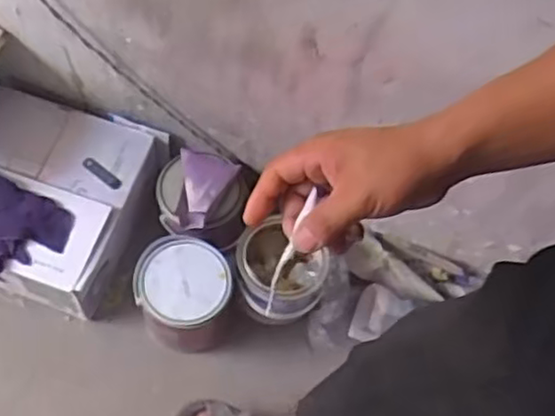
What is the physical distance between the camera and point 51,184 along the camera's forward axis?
4.108 feet

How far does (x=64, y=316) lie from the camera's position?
1.312 meters

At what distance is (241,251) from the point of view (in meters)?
1.240

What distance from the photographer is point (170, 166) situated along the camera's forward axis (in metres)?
1.290

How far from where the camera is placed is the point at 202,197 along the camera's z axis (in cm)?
121.7

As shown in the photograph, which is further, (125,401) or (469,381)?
(125,401)

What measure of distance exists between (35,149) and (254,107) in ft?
1.431

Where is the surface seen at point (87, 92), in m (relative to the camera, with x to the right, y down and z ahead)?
(-0.376, -0.229, 1.344)

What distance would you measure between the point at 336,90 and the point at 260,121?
20.0 cm

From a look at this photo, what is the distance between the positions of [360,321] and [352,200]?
93.4cm

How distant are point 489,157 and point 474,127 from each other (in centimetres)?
2.3

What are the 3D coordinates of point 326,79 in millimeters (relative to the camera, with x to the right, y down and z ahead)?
(73, -195, 1063)

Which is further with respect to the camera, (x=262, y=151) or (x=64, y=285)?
(x=262, y=151)

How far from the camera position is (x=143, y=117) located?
132.8cm

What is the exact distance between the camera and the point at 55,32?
119.4 cm

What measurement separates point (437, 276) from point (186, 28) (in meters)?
0.700

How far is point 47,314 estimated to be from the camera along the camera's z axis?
51.76 inches

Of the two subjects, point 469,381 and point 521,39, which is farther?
point 521,39

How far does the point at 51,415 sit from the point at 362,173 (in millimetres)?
973

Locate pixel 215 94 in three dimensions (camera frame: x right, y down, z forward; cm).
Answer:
(-10.9, -19.8, 120.2)

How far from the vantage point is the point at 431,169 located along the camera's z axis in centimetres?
46.1

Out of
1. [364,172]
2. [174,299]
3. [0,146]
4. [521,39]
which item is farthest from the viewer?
[0,146]

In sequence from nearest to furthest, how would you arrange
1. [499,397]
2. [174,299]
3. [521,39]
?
[499,397], [521,39], [174,299]
